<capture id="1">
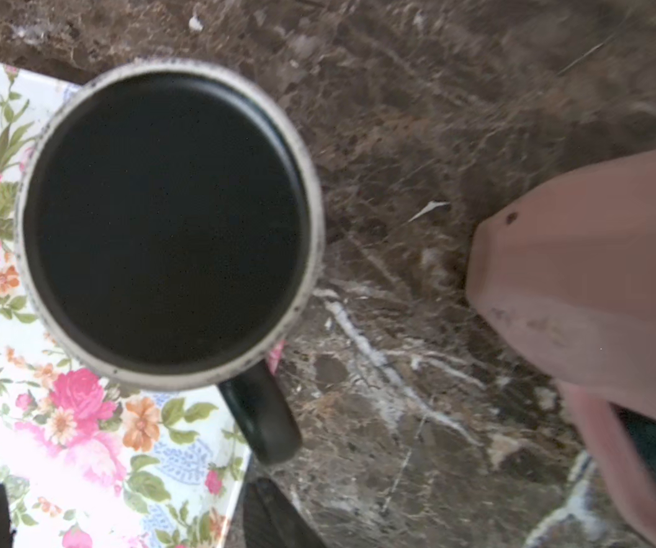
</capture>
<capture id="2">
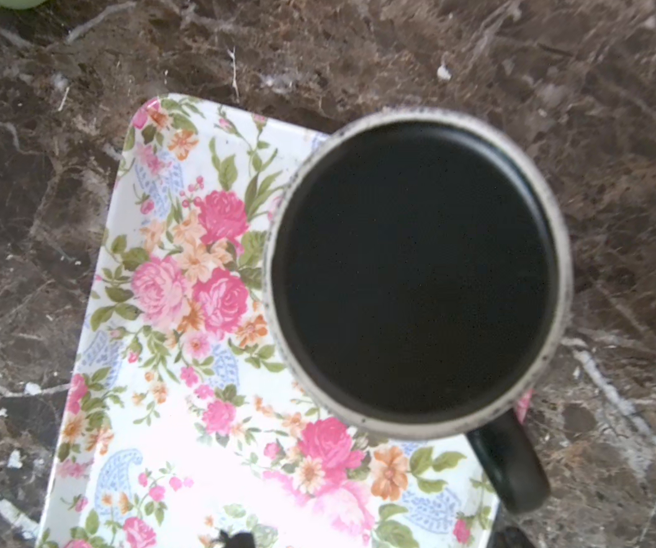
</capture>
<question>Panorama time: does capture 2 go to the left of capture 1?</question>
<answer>Yes.</answer>
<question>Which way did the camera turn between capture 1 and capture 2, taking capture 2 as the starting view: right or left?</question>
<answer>Right.</answer>
